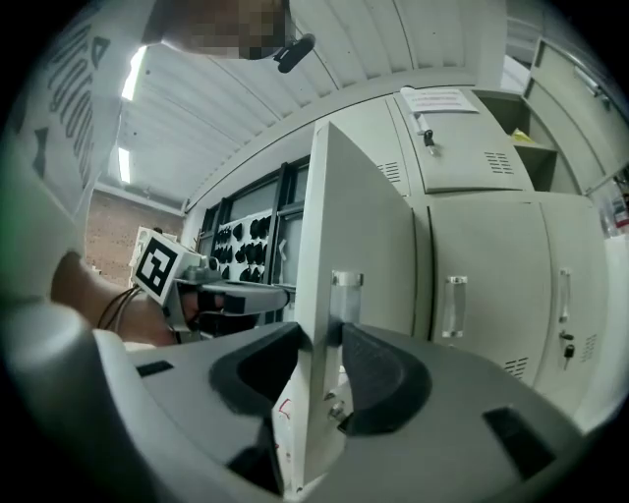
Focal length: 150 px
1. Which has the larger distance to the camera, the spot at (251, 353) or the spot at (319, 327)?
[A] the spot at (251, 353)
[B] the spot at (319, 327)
B
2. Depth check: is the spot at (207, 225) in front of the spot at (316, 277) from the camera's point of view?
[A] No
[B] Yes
A
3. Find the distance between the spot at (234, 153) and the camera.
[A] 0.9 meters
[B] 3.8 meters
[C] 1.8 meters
C
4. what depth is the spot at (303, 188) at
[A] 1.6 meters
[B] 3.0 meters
A
